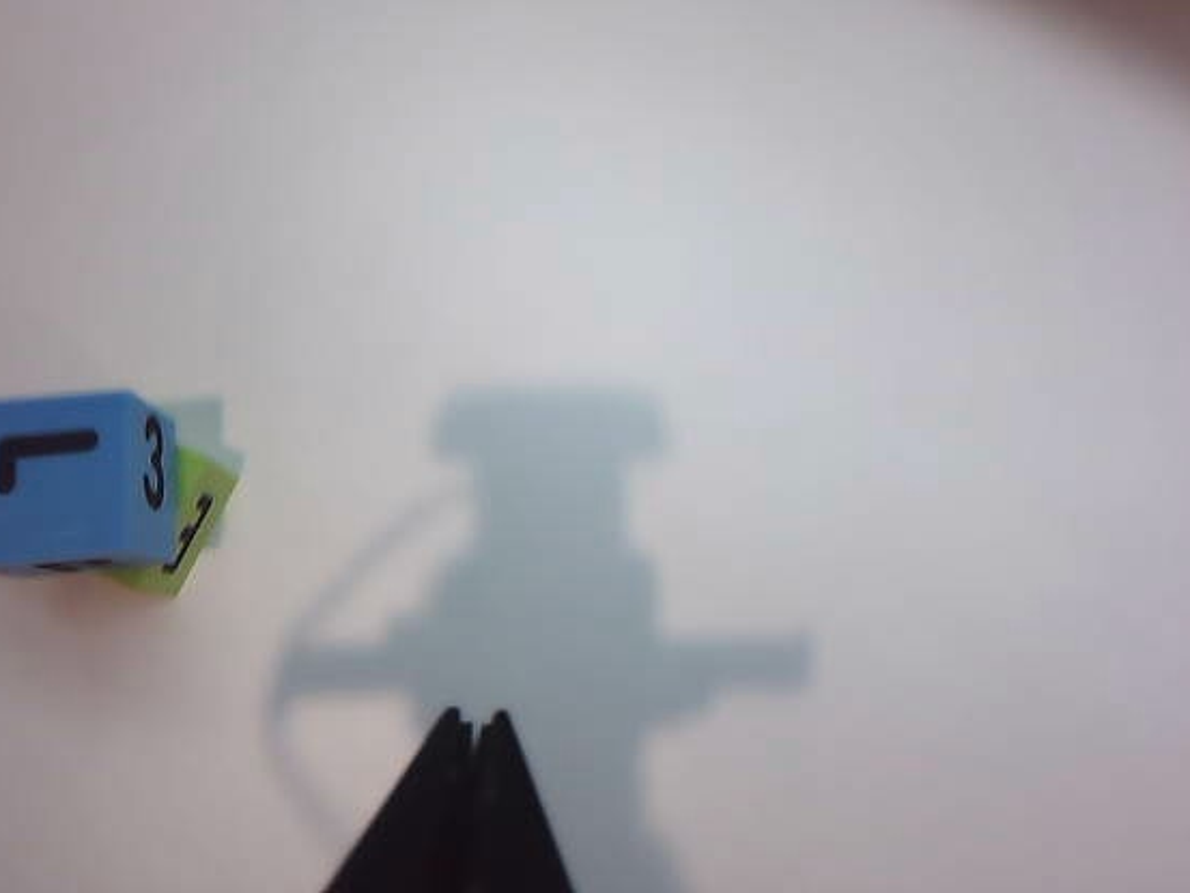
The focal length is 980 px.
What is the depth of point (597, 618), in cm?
40.0
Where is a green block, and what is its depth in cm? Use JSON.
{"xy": [203, 483], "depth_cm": 37.6}
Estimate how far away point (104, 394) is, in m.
0.30
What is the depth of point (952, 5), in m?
0.47
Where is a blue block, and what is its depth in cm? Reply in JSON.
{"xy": [69, 474], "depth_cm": 29.9}
